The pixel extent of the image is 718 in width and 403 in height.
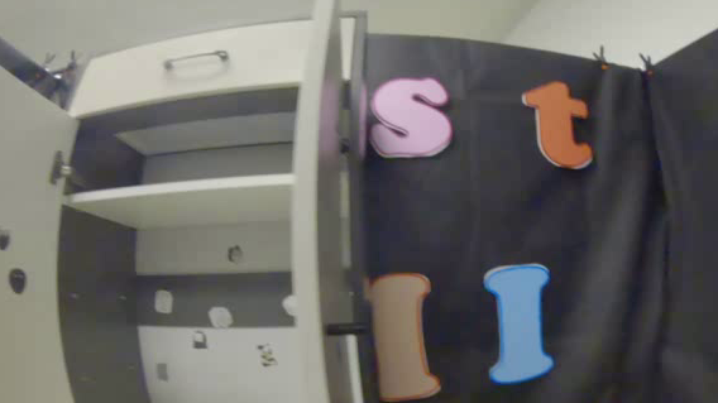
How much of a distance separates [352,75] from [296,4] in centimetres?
201.6

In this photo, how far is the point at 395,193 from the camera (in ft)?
2.960

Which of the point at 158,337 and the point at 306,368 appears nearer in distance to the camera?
the point at 306,368

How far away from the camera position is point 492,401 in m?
0.783

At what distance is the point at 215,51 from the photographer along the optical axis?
2.005 feet

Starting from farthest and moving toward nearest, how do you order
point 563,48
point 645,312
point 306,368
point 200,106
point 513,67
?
point 563,48 > point 513,67 > point 645,312 > point 200,106 > point 306,368

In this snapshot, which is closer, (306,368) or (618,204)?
(306,368)

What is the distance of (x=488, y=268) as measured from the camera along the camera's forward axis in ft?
2.812

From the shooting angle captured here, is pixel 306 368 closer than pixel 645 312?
Yes

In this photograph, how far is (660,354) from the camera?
2.481ft

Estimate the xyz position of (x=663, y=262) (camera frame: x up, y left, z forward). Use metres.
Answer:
(-0.162, -0.779, 0.818)

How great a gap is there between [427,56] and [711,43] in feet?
2.651

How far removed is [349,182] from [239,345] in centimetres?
50.0

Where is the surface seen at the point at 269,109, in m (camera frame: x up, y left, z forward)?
(0.180, 0.159, 0.674)

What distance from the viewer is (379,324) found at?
83.4 cm

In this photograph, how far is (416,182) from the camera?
909mm

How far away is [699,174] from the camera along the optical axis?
749 mm

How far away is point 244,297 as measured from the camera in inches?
31.60

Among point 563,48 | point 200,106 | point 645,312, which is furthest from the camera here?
point 563,48

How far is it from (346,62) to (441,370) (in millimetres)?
726

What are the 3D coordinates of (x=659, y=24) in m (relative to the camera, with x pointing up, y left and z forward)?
(0.782, -0.991, 1.026)

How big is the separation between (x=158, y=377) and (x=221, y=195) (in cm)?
51.9

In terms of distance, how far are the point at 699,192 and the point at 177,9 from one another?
8.935 feet
